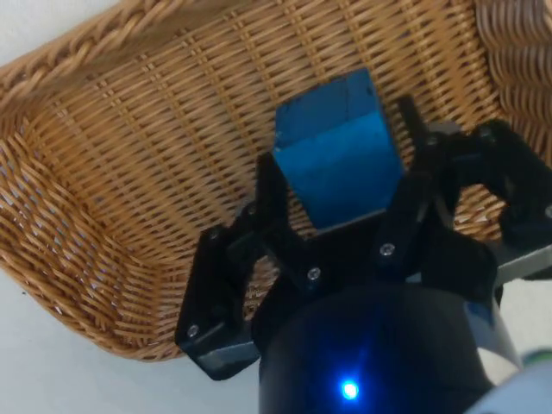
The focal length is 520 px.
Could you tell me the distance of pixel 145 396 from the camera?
45.9 centimetres

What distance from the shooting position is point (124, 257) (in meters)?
0.337

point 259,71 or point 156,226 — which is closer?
point 259,71

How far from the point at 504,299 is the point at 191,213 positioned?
0.226 m

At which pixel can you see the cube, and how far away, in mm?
(336,151), 228 mm

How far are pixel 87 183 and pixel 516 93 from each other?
235 millimetres

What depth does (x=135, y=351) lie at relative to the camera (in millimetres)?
327

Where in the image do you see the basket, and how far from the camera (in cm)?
[112, 172], 30.3 cm

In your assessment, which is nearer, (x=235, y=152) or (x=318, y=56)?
(x=318, y=56)

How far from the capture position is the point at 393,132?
0.926 ft

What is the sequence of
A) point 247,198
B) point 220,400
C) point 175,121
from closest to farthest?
point 175,121 < point 247,198 < point 220,400

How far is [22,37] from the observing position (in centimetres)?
26.5

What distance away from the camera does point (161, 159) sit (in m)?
0.297

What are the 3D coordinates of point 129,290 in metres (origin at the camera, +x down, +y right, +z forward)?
(0.047, -0.095, 0.339)

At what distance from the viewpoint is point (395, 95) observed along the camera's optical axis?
0.888ft

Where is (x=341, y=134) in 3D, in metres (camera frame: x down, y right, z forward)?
(-0.035, 0.027, 0.224)

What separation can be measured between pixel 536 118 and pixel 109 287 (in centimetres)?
25.5

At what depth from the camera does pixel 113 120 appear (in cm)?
28.5

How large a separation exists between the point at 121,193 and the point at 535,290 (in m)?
0.282
